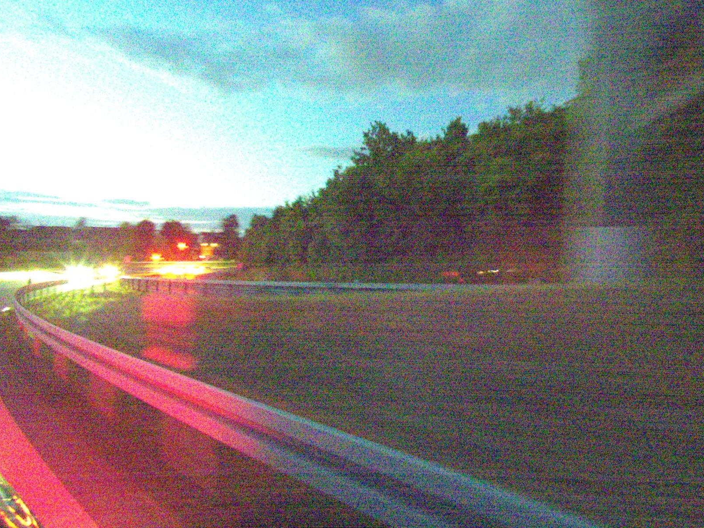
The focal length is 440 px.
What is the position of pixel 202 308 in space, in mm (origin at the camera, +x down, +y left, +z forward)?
(894, 3086, 9006)

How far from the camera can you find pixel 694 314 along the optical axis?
3.95 metres

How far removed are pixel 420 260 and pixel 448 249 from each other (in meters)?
1.99

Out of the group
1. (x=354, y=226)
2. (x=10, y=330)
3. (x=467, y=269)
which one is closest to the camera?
(x=10, y=330)

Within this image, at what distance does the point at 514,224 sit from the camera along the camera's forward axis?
89.2 ft

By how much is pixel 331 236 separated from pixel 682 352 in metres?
34.3

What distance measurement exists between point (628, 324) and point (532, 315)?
2.96 feet

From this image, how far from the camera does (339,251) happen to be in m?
37.4

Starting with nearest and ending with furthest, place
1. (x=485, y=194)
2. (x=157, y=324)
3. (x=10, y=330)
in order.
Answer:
(x=157, y=324) < (x=10, y=330) < (x=485, y=194)

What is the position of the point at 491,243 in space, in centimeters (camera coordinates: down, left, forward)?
(-124, -859, 2721)

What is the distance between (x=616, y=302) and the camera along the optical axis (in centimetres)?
461

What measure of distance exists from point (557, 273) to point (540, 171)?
10.0 metres

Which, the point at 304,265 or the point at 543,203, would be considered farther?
the point at 304,265

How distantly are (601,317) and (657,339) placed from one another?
58 centimetres

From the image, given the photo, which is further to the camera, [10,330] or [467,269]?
[467,269]

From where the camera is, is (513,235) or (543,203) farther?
(543,203)

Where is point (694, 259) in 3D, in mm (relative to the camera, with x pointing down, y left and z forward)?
(-49, -3519, 4611)

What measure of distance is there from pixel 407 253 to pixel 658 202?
1552 centimetres

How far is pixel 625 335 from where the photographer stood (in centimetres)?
403

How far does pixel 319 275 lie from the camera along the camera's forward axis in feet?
131

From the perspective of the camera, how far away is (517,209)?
2738 cm

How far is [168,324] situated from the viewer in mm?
8874

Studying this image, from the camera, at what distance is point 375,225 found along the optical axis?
111 ft
